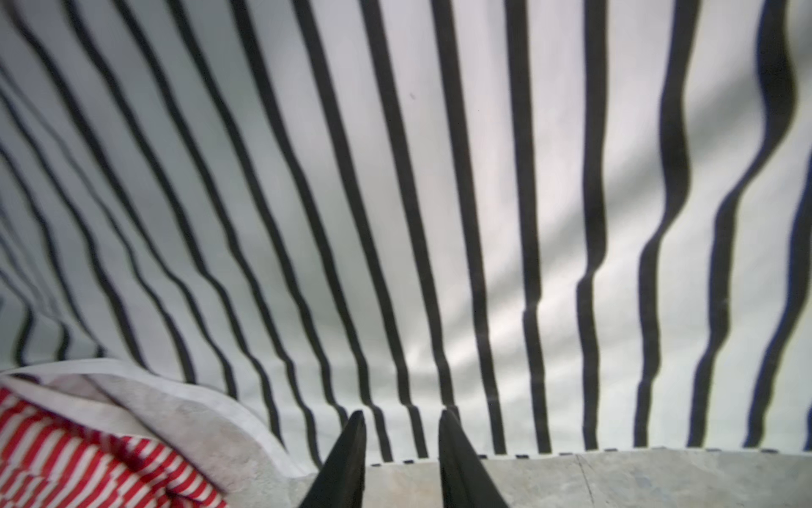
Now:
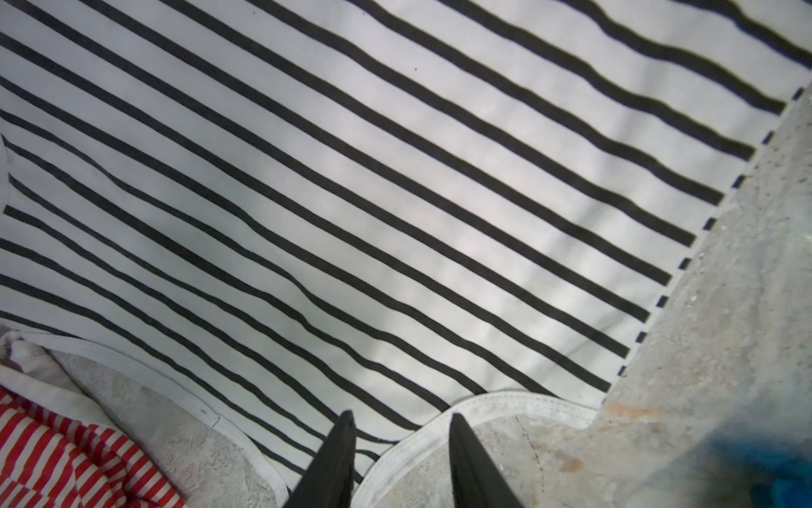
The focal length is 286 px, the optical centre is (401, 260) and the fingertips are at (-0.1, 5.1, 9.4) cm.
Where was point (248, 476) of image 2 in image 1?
[292, 493]
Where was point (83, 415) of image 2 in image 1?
[115, 426]
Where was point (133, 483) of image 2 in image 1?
[174, 484]
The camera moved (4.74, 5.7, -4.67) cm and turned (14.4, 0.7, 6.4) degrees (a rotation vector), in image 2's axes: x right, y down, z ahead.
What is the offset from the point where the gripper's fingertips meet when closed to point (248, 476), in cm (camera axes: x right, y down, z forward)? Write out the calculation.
Match in image 1: (292, 493)
Lens distortion: small
Corrected for the turn = (292, 493) rotated by (-14.4, -0.7, -6.4) degrees = (293, 666)
Disparity in y = 666 - 476 = 190 px
Pixels from centre = 666 - 260 = 406 px
Depth = (focal length * move down - pixels from centre * move ahead) / disparity = (286 * 5.7 - 406 * (-4.67)) / 190 = (1630.2 - (-1896.02)) / 190 = 3526.22 / 190 = 18.6 cm
Right of the camera: about -9.9 cm
Down from the camera: about 13.2 cm
From the fingertips = (right, down, depth) - fingertips = (-9.9, 13.2, 18.6) - (-0.1, 5.1, 9.4) = (-9.8, 8.1, 9.2) cm
Would the fingertips close on that exact spot? no
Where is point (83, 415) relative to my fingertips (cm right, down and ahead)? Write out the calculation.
Match in image 1: (115, 426)
Lens distortion: small
Corrected for the turn = (115, 426) rotated by (-14.4, -0.7, -6.4) degrees = (69, 588)
Disparity in y = 588 - 415 = 173 px
Pixels from centre = 588 - 260 = 328 px
Depth = (focal length * move down - pixels from centre * move ahead) / disparity = (286 * 5.7 - 328 * (-4.67)) / 173 = (1630.2 - (-1531.76)) / 173 = 3161.96 / 173 = 18.3 cm
Right of the camera: about -20.5 cm
Down from the camera: about 9.4 cm
From the fingertips = (right, down, depth) - fingertips = (-20.5, 9.4, 18.3) - (-0.1, 5.1, 9.4) = (-20.4, 4.3, 8.9) cm
Would the fingertips close on that exact spot? no
